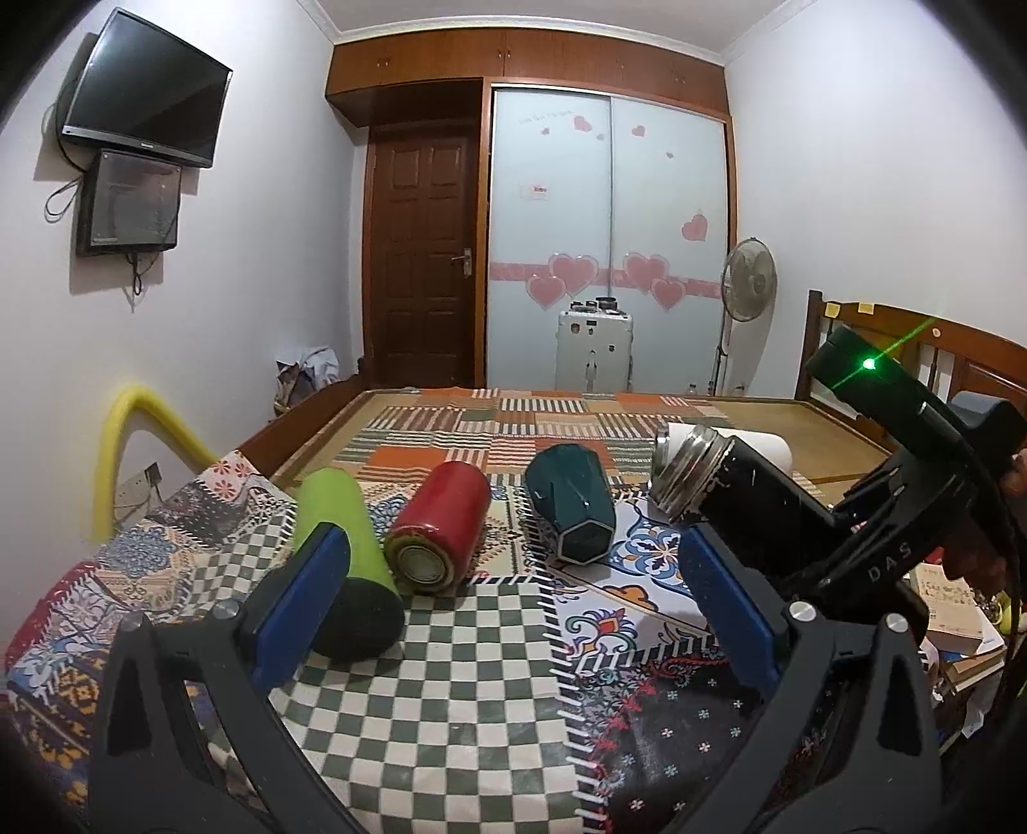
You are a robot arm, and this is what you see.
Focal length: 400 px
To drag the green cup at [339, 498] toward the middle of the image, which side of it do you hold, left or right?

Right

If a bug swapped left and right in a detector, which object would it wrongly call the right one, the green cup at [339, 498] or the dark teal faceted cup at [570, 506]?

The green cup

